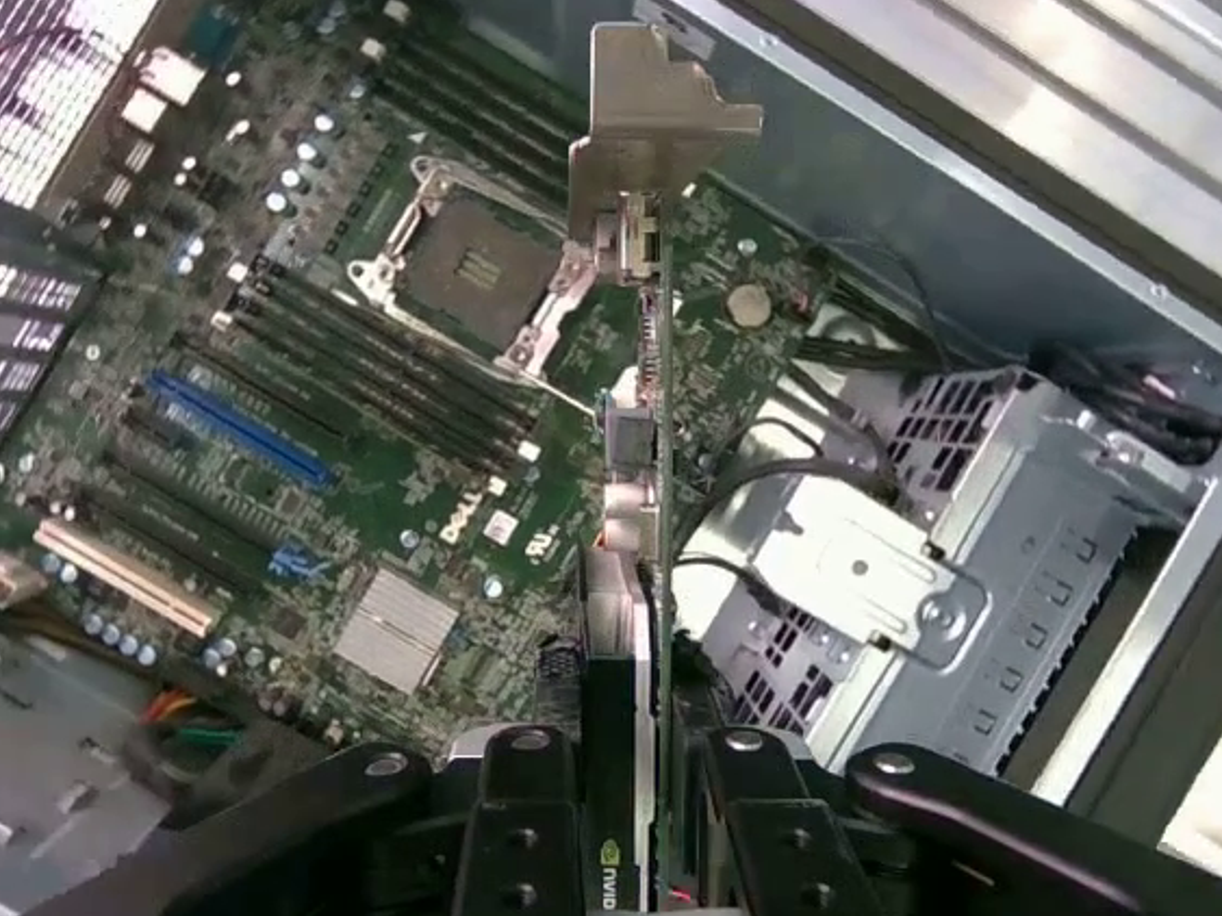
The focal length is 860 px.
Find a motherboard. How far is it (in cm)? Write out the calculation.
Location: (298, 472)
Edges: (220, 676), (486, 39)
Apparent span = √((486 − 220)² + (676 − 39)²) = 690 px
Actual span ≈ 31.0 cm
Distance from the camera = focal length × actual span / apparent span = 860 × 31.0 / 690 = 38.6 cm
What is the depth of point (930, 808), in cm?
9.1
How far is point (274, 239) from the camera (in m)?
0.385
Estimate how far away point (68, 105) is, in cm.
33.0
